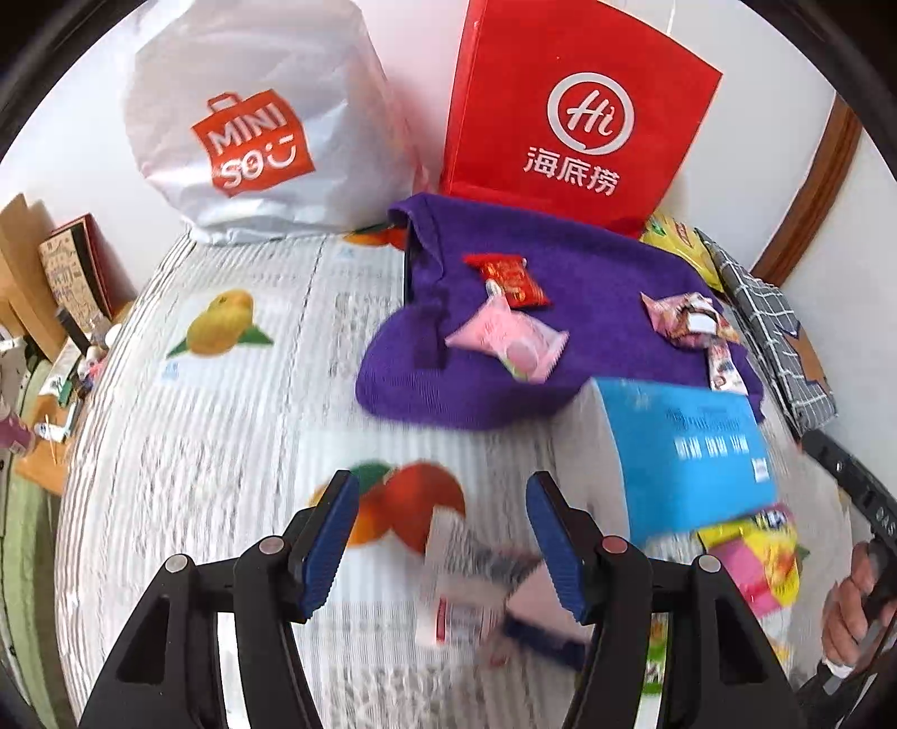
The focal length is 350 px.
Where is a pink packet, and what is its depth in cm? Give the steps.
Location: (527, 347)
Opposite edges: (470, 318), (556, 360)
Apparent span = sqrt((556 - 470)^2 + (360 - 318)^2) = 96 px
Actual span: about 6.1 cm
Distance from the camera = focal length * actual span / apparent span = 350 * 6.1 / 96 = 22.2 cm
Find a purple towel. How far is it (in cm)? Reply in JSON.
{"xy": [593, 272], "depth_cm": 31.2}
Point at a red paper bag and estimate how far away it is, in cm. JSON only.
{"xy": [577, 107], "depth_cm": 20.5}
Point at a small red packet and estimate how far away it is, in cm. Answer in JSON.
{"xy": [503, 272], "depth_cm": 25.0}
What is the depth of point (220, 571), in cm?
6.5
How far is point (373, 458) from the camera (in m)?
0.182
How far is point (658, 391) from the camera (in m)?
0.161
